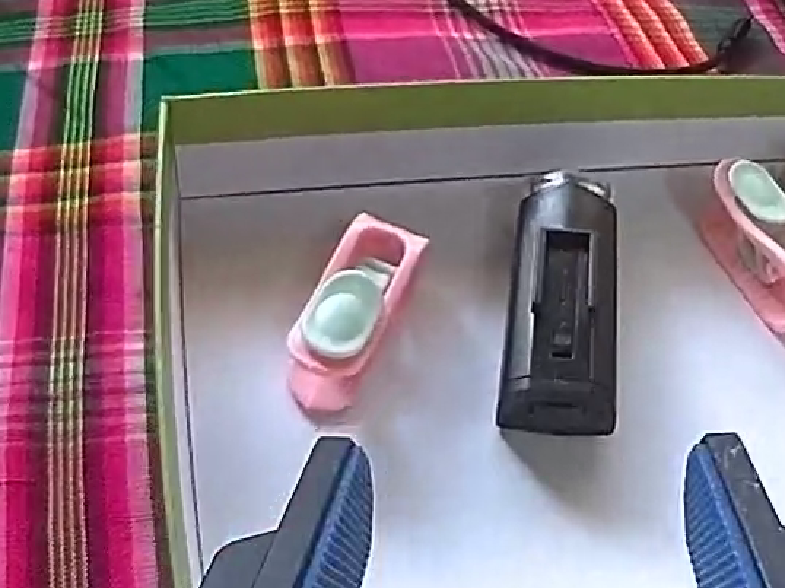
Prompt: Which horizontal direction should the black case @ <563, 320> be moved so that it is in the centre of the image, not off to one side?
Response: left

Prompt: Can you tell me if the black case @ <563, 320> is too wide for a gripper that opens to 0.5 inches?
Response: yes

